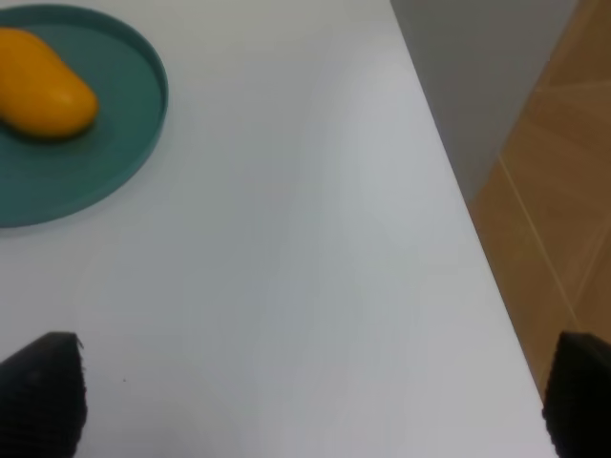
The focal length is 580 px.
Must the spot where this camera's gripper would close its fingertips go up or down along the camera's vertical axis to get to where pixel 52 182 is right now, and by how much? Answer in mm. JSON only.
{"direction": "up", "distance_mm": 65}

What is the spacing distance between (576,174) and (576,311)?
0.46 m

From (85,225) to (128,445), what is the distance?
165mm

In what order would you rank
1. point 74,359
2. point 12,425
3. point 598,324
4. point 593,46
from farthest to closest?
1. point 593,46
2. point 598,324
3. point 74,359
4. point 12,425

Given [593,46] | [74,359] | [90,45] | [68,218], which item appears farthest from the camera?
[593,46]

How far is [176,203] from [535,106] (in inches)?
67.29

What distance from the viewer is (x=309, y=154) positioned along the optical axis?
49.1 centimetres

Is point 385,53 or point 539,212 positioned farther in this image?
point 539,212

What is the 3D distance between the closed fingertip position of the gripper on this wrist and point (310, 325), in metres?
0.29

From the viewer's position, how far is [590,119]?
188.1 cm

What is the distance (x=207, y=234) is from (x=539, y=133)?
1.64 meters

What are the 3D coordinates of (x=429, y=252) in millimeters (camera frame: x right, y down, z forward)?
(94, 17, 449)

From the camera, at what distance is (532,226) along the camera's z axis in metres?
1.64

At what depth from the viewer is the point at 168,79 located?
520 millimetres

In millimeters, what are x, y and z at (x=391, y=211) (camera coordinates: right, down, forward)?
(68, -15, 467)

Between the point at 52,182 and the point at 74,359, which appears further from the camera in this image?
the point at 52,182

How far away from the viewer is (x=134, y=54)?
20.49 inches

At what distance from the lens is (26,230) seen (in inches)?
16.77

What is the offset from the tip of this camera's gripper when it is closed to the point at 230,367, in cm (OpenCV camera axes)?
(-5.3, 6.1, 26.5)

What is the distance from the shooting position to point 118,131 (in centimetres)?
47.7

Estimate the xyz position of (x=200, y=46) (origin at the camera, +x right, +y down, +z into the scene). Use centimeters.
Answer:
(-10.0, -17.2, 54.7)

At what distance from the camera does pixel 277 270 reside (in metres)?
0.43

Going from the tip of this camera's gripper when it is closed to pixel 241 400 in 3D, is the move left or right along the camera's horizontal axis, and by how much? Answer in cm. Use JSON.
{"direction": "left", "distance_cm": 4.5}

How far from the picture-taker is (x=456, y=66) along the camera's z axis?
3.309 ft

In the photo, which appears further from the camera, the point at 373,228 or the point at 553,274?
the point at 553,274

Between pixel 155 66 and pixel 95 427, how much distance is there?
30.5 cm

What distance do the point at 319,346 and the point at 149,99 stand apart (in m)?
0.26
